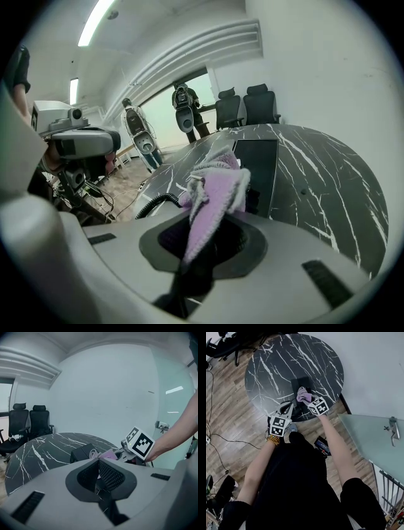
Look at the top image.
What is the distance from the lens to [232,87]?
1.433 meters

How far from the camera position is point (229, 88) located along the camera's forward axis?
4.811 ft

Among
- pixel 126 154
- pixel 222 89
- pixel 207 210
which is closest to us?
pixel 207 210

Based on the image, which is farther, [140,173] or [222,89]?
[140,173]

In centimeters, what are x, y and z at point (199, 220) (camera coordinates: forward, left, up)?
(7.4, 0.4, -5.1)

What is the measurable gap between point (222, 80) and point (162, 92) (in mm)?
1626

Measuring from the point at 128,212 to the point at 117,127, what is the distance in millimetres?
3850

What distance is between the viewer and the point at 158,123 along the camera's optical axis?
2692mm

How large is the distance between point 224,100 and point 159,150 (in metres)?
2.688

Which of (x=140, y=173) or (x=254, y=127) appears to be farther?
(x=140, y=173)

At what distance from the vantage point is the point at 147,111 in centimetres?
258.4

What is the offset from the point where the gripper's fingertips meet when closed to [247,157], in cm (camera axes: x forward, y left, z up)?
(3.3, -7.3, 5.8)

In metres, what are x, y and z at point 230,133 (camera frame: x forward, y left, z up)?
(0.529, -0.150, 0.155)

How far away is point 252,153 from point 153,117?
3.270m

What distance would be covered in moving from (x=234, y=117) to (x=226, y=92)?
1.602 feet

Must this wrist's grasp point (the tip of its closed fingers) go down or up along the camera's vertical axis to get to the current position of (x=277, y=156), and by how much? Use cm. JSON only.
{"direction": "up", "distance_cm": 5.9}

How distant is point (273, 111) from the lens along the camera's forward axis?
122.8 centimetres

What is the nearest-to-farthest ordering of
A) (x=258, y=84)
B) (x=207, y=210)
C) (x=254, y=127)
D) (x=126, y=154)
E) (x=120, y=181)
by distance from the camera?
(x=207, y=210) → (x=254, y=127) → (x=258, y=84) → (x=120, y=181) → (x=126, y=154)

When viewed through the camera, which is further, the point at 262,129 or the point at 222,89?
the point at 222,89

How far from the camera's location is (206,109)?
6.750ft

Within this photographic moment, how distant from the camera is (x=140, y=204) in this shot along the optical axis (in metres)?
0.231

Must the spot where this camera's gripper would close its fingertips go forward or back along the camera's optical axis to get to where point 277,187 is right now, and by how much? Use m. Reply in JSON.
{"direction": "forward", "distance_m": 0.058}

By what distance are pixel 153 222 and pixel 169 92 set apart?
9.250 feet

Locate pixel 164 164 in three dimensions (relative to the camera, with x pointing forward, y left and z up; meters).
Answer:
(0.431, 0.190, -0.016)

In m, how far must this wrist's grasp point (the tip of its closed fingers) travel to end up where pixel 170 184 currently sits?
0.199

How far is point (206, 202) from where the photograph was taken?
8.2 cm

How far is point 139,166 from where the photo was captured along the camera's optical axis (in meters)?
2.774
